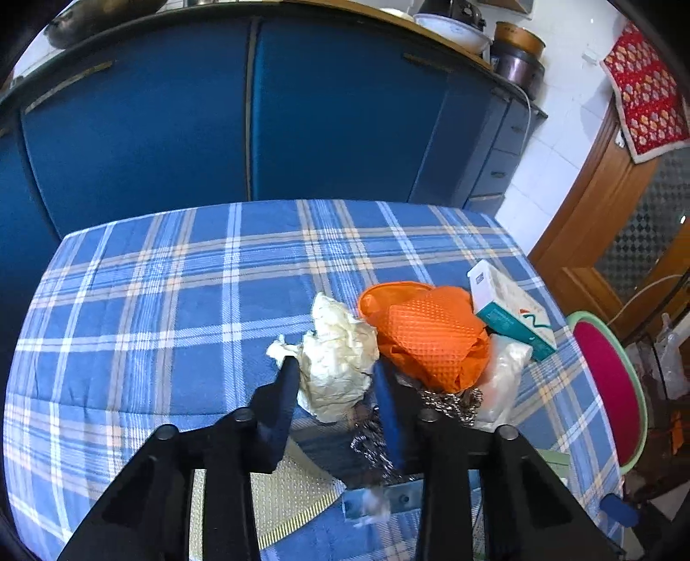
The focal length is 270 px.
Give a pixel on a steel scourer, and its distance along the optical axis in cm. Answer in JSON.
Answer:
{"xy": [449, 401], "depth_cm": 11.6}

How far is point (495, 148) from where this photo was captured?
763 mm

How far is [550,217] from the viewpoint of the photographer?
3.086 ft

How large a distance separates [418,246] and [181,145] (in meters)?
0.372

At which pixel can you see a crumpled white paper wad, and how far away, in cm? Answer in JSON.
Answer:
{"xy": [341, 332], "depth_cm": 11.1}

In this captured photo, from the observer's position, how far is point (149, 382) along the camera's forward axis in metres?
0.127

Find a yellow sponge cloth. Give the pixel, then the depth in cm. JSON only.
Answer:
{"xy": [289, 496], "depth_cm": 9.1}

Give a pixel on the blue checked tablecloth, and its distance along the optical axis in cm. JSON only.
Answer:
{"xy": [173, 311], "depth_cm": 16.1}

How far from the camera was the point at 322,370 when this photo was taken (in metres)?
0.105

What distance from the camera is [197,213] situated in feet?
0.746

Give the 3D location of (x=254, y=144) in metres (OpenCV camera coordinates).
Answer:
(-0.142, -0.253, 0.382)

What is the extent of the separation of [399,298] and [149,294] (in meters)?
0.183

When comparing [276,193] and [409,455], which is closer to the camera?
[409,455]

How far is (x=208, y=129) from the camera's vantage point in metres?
0.316

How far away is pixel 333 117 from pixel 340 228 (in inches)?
12.65

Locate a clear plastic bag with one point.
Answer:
[505,367]

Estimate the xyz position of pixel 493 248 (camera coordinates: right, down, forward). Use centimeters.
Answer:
(17.5, -5.2, 26.1)

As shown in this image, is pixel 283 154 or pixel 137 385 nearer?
pixel 137 385

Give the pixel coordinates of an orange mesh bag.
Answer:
(431, 332)

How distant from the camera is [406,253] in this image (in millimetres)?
229

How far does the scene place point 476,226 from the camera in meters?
0.283

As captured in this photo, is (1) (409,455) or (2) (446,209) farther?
(2) (446,209)

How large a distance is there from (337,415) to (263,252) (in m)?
0.140
